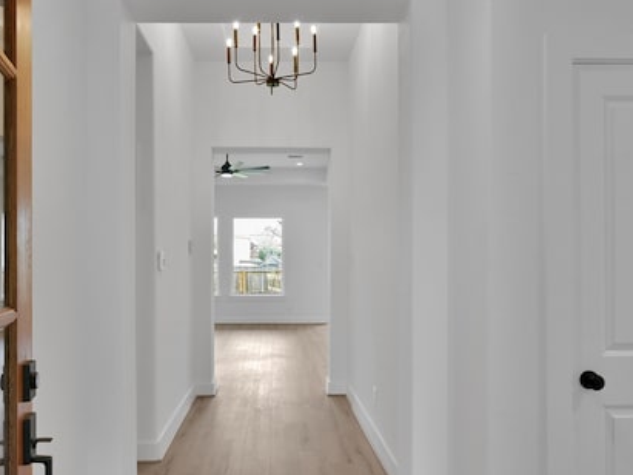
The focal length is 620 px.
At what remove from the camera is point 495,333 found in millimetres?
2100

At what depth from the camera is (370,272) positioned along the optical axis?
15.3 feet

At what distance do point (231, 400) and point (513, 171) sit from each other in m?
4.28

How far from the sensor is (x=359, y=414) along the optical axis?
5017 mm

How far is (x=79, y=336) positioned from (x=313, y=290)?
10.1 metres

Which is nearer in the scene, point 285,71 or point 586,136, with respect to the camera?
point 586,136

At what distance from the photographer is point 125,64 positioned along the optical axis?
2668mm

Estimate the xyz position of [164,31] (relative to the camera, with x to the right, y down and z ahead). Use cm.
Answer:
(-107, -144, 439)

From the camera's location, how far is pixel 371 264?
15.0 ft

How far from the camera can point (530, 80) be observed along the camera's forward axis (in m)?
2.16

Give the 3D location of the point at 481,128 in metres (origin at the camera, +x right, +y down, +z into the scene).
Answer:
(0.57, -0.38, 2.22)

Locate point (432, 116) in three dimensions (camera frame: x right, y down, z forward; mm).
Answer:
(481, -505, 2672)

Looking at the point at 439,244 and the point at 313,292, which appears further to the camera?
the point at 313,292

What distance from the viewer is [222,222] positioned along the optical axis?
12.2 metres

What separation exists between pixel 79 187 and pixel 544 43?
1.78 metres

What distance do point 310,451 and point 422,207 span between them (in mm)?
2307

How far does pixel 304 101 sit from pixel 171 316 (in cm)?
248

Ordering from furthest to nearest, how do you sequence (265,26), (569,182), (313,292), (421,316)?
(313,292), (265,26), (421,316), (569,182)

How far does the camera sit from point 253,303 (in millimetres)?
12310

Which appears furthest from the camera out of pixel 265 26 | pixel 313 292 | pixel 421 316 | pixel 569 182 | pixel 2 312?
pixel 313 292

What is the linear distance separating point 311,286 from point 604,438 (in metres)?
10.3

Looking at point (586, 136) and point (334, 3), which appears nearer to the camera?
point (586, 136)

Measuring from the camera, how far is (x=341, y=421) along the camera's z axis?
16.5ft
